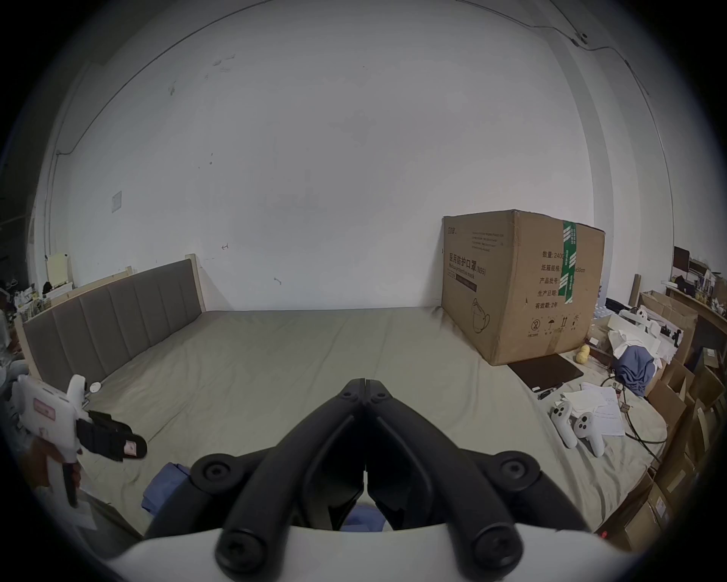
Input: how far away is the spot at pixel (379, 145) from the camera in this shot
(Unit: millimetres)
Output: 953
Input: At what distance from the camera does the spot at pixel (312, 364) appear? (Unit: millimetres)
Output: 666
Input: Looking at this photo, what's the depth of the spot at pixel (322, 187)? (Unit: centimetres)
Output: 102.1
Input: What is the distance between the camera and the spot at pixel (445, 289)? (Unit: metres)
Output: 1.108
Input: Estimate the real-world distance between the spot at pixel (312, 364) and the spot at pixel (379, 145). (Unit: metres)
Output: 1.067
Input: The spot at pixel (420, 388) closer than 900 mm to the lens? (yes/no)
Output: Yes
